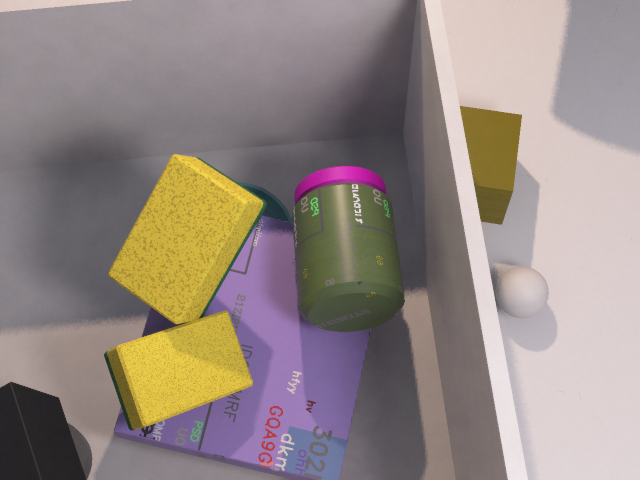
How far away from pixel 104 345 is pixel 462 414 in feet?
1.006

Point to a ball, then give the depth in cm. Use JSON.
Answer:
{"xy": [522, 292], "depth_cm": 77.7}

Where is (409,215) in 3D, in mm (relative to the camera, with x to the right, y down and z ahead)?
(78, -21, 850)

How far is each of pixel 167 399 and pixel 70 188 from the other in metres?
0.277

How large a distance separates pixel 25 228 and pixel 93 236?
0.202 feet

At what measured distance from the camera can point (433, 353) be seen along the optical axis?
79.6cm

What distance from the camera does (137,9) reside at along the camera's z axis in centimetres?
69.4

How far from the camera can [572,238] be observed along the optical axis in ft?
2.757

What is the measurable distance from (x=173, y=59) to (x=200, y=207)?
0.146 metres

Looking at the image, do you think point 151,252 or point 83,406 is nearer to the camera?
point 151,252

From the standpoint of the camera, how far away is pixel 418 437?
0.768 meters

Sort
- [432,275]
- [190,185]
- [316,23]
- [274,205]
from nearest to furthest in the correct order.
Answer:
[190,185]
[316,23]
[432,275]
[274,205]

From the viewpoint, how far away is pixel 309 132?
34.19 inches

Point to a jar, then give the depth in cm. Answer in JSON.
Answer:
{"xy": [346, 250], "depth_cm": 69.2}

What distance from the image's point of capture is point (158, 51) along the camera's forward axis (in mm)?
741

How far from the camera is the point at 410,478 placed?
754 mm

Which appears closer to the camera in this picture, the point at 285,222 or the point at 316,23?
the point at 316,23

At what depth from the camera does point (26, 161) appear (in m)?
0.868

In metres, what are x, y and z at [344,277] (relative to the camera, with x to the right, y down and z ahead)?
(0.017, 0.026, 0.682)
